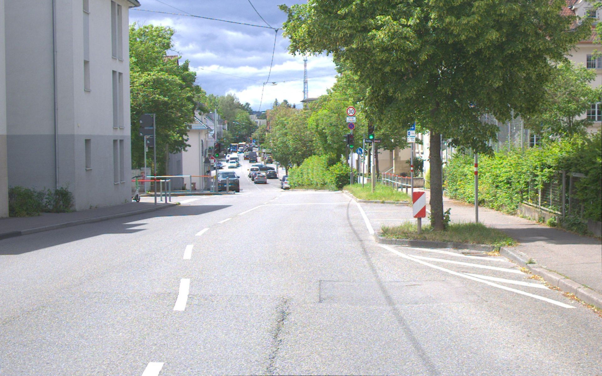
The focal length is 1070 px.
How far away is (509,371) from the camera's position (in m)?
8.24

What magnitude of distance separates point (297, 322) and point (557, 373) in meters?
3.29

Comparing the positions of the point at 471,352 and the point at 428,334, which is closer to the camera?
the point at 471,352

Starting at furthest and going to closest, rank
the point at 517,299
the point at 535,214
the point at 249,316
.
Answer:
the point at 535,214 → the point at 517,299 → the point at 249,316

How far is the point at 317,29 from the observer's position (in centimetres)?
2037

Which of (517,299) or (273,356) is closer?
(273,356)

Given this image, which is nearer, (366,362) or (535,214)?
(366,362)

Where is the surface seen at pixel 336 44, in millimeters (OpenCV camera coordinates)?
(753, -2740, 21274)

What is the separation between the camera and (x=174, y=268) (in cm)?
1580

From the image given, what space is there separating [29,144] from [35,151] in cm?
34

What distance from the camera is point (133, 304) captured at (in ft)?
38.9

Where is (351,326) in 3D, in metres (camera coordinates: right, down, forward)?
(0.51, 1.36, 10.36)

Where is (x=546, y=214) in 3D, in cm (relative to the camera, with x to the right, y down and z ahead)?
(587, 71, 2543)

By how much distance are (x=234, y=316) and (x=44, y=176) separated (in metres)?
28.0

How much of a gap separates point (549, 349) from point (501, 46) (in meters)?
12.1

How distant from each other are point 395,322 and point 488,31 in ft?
32.7

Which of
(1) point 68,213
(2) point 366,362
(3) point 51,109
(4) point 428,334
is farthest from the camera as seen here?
(3) point 51,109

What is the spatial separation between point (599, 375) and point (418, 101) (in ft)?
45.8

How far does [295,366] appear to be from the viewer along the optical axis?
8.31 metres

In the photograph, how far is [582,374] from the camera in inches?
315

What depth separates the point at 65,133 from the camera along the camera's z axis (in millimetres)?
37334

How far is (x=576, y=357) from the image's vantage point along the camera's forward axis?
28.5 feet

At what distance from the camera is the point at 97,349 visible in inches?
351
